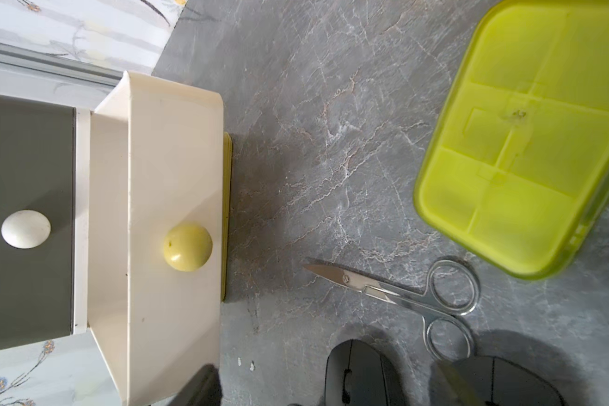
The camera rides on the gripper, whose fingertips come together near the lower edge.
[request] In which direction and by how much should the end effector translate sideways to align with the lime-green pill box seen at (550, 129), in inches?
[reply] 3.3 in right
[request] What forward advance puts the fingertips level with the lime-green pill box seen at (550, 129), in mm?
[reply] 52 mm
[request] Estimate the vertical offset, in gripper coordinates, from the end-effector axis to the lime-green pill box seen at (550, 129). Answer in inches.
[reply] 2.4 in up
